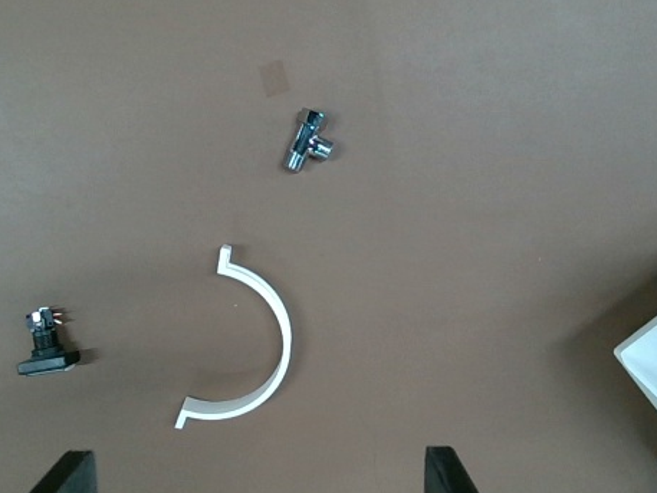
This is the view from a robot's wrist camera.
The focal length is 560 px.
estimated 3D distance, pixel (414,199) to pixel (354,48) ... 15.4 centimeters.
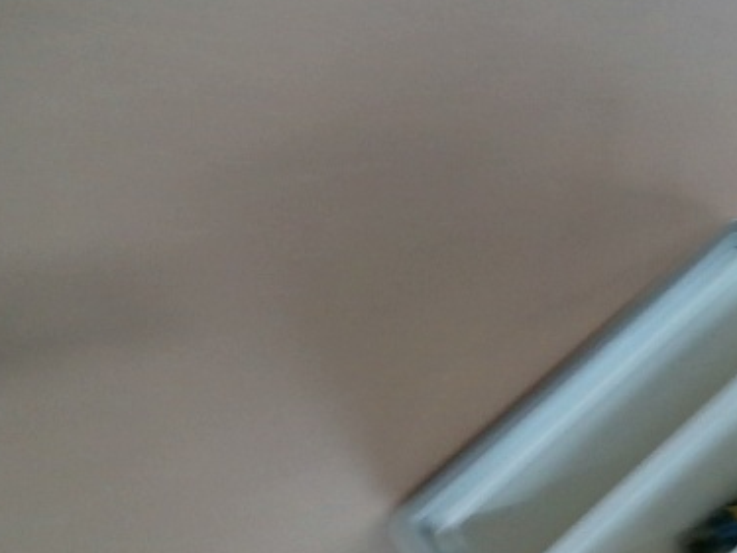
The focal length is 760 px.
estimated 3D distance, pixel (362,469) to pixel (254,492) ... 6.2 centimeters.
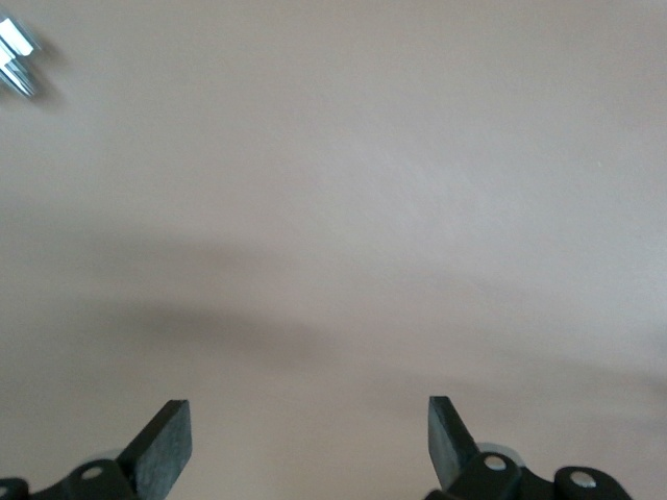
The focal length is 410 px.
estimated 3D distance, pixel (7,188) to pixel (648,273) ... 57.9 centimeters.
